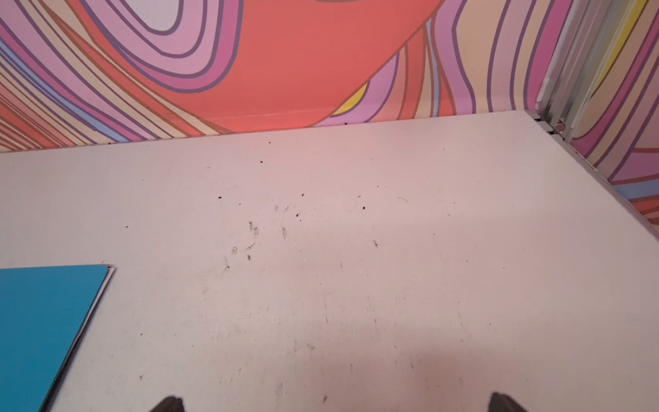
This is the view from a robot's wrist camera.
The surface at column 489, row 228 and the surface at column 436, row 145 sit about 0.118 m from each other.
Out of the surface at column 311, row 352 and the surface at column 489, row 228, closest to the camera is the surface at column 311, row 352.
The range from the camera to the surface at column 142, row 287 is 0.231 m.
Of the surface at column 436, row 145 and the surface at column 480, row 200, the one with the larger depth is the surface at column 436, row 145.
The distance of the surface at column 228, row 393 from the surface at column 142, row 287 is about 0.107 m.
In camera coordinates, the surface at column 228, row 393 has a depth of 0.172 m.
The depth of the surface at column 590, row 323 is 0.188 m.
